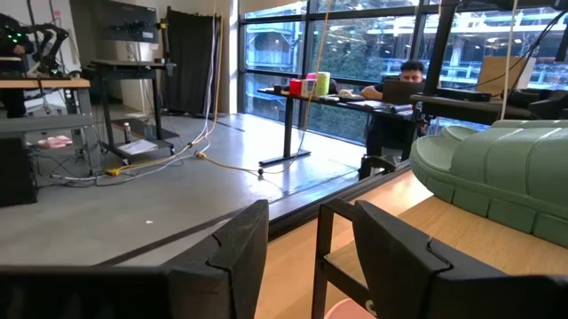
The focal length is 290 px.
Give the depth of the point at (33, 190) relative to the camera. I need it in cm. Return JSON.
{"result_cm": 208.2}
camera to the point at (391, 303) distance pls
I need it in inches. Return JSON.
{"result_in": 2.9}
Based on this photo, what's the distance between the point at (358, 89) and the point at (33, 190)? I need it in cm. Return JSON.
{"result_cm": 328.6}
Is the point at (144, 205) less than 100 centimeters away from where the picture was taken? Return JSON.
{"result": false}
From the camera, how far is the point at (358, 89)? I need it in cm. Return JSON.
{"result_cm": 351.7}
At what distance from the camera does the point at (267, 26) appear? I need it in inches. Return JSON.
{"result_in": 167.1}
